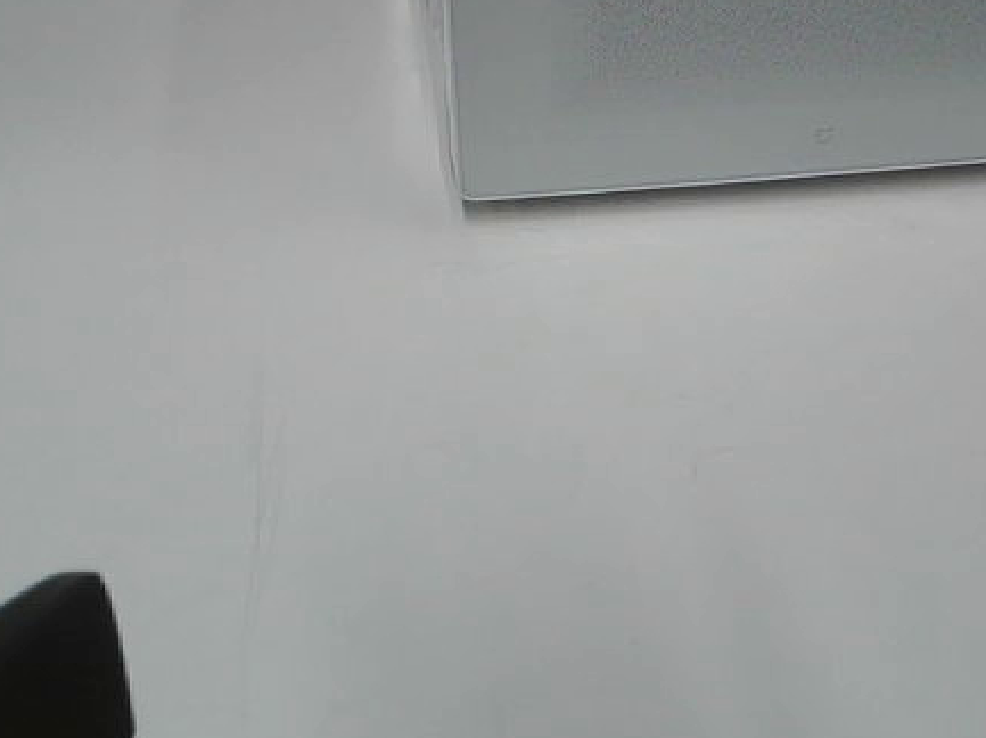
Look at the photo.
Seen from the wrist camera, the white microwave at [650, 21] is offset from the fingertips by three centimetres right.
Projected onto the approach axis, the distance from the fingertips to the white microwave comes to thirty-nine centimetres.
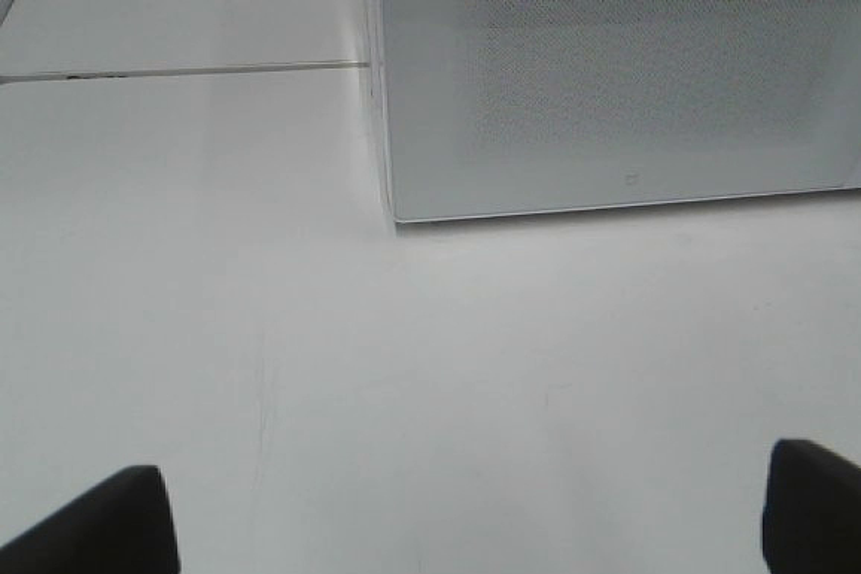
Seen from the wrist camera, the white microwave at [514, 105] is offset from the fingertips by three centimetres right.
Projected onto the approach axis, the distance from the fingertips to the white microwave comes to thirty-nine centimetres.
